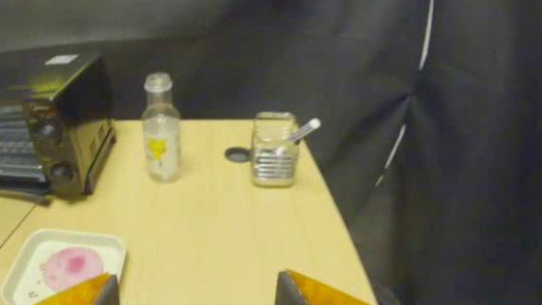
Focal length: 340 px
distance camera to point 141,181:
53.2 centimetres
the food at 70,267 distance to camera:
34.7 centimetres
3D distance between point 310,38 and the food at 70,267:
73.4 centimetres
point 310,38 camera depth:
77.0 centimetres
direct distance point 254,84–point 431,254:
68.9 centimetres
